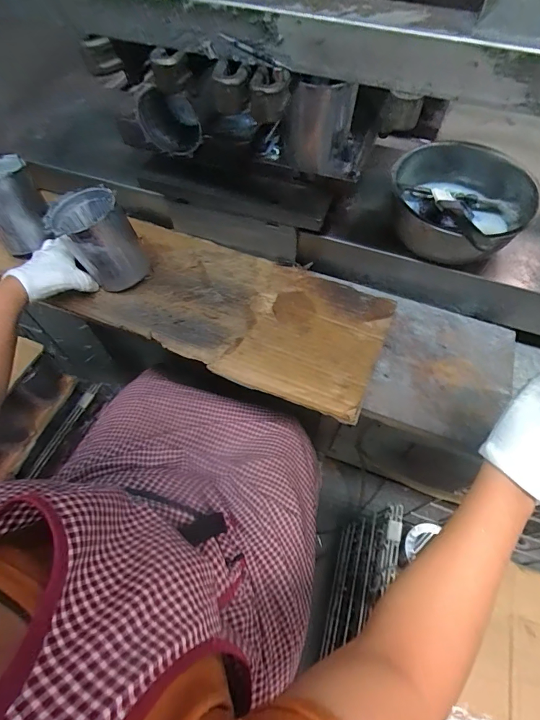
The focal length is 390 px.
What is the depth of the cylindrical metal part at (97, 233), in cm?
55.2
